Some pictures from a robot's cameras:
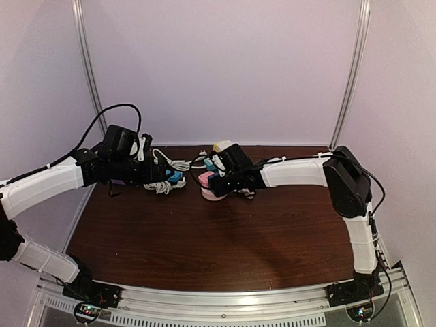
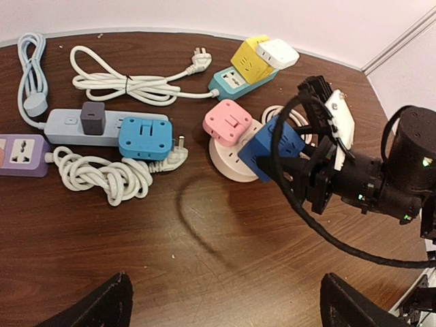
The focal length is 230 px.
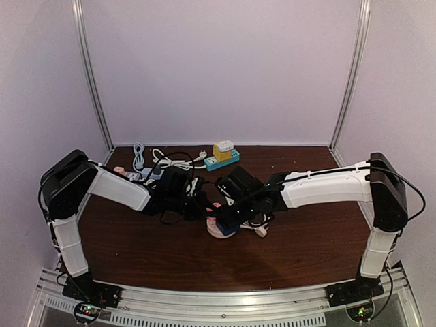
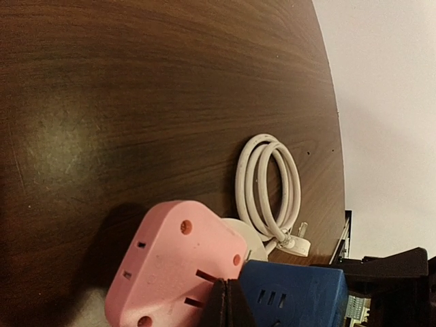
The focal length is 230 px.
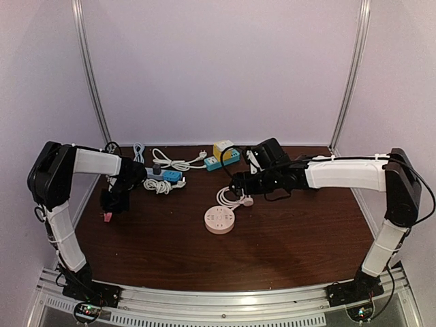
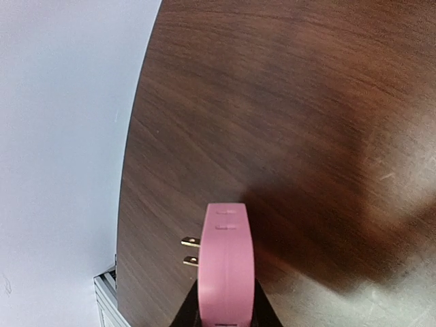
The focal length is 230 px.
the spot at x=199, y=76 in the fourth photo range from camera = 143 millimeters
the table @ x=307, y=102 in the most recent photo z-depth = 89 millimeters
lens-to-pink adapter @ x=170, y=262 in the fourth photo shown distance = 74 millimeters
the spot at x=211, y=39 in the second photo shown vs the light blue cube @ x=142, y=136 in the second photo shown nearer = the light blue cube @ x=142, y=136 in the second photo shown
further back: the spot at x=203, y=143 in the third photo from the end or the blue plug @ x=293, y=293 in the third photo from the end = the spot at x=203, y=143 in the third photo from the end
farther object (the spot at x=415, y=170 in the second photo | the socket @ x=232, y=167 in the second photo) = the socket @ x=232, y=167 in the second photo
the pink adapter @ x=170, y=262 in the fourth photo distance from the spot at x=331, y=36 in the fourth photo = 682 millimeters
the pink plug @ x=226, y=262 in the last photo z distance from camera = 62 millimeters
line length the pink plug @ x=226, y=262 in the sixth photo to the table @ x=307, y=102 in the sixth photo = 70 millimeters
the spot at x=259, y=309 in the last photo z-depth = 69 millimeters
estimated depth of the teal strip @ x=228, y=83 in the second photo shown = 366 millimeters
